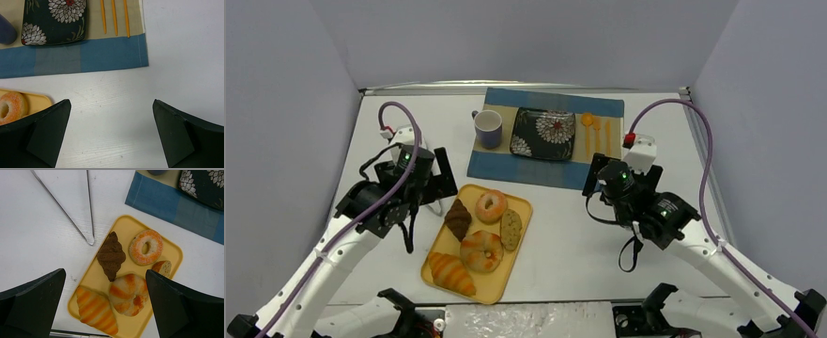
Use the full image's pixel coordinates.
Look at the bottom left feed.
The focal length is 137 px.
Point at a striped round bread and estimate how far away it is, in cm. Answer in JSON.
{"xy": [129, 294], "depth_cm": 32.9}
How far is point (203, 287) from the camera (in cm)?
40.7
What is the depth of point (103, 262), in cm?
32.8
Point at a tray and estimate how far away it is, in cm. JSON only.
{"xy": [91, 278], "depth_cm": 36.1}
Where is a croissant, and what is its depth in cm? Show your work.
Pixel: (96, 310)
Edges: (90, 326), (104, 295)
Span in the image = sqrt((104 - 90)^2 + (326 - 295)^2) = 34 px
Actual span: about 7.9 cm
Distance from the camera = focal length * actual span / span in the image = 137 * 7.9 / 34 = 31.8 cm
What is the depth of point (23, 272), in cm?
34.3
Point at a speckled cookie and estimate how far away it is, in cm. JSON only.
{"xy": [163, 267], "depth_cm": 34.3}
